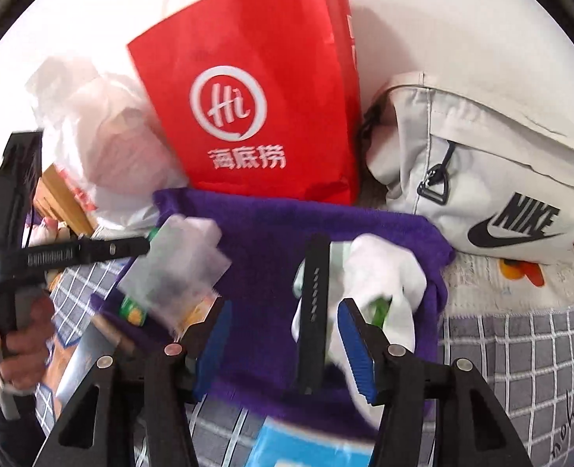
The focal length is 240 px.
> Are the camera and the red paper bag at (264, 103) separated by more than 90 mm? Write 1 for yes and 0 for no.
1
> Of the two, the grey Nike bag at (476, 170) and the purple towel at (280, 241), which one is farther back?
Looks like the purple towel.
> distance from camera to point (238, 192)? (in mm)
303 mm from the camera.
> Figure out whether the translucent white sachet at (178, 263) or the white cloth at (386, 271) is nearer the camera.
That's the white cloth.
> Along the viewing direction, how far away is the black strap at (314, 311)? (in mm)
Roughly 170 mm from the viewpoint.
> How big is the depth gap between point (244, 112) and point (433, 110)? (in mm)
By about 45 mm.
